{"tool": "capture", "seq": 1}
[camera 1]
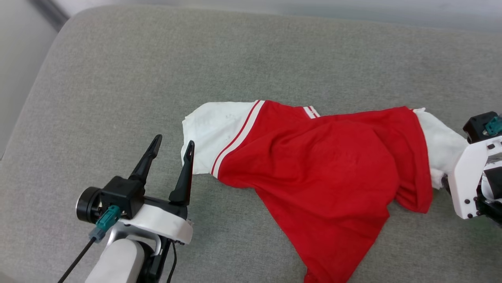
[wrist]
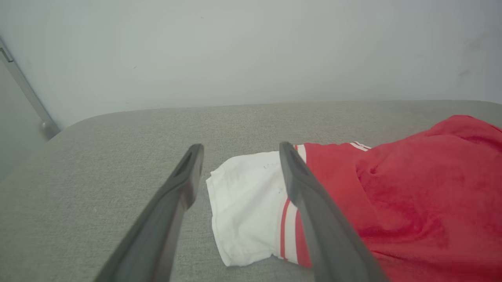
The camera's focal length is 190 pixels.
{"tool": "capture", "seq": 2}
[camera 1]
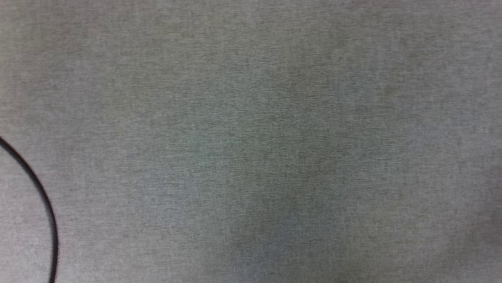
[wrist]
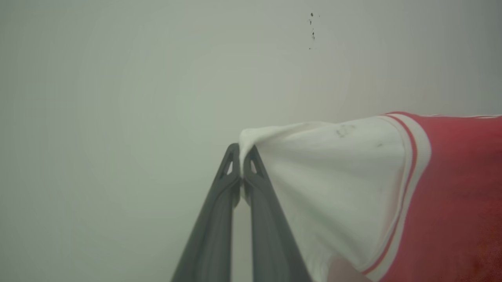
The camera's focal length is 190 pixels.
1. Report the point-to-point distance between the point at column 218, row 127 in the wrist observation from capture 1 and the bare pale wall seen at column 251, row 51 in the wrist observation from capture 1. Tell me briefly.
Best guess: 29.4cm.
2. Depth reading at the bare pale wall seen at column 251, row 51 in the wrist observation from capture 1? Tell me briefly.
It's about 52.7cm away.
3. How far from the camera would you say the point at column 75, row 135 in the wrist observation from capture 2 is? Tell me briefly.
Approximately 24.5cm.
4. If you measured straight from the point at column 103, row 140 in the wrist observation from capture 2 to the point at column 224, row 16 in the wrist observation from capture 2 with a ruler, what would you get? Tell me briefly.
About 26.5cm apart.
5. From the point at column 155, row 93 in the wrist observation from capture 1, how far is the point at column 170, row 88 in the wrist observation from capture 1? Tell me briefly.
Estimated: 5.2cm.
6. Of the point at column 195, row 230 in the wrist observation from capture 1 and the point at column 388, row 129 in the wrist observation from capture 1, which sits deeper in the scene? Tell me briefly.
The point at column 388, row 129 in the wrist observation from capture 1, by depth.
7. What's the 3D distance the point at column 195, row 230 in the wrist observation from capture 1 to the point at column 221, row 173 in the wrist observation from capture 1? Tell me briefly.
Straight line: 7.2cm.
